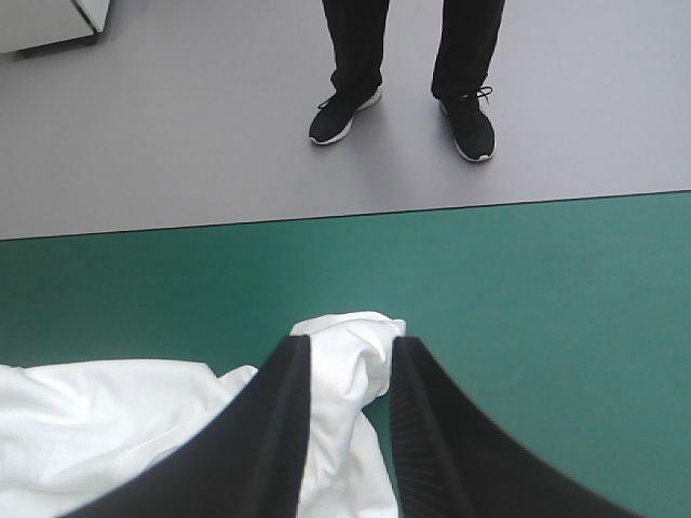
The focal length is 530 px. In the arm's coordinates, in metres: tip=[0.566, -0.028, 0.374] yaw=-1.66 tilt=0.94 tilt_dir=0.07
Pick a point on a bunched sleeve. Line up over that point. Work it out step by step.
Bunched sleeve: at (347, 325)
Spot straight below the gripper: (426, 506)
Offset right in the image ≈ -0.045 m
Offset up in the image ≈ 0.107 m
Image right, in the arm's axes = (cos(yaw), sin(yaw)) = (cos(-1.66), sin(-1.66)) = (-0.089, -0.996)
Image up, in the arm's axes = (-sin(yaw), cos(yaw)) = (0.996, -0.089)
Move = offset right * image right + offset up * image up = -0.045 * (-0.089, -0.996) + 0.107 * (0.996, -0.089) = (0.111, 0.035) m
Target = tip + move = (0.566, -0.028) + (0.111, 0.035) = (0.677, 0.007) m
Length of the move = sqrt(0.111^2 + 0.035^2) = 0.116 m
Already lined up (within 0.02 m)? 0.116 >= 0.02, so no
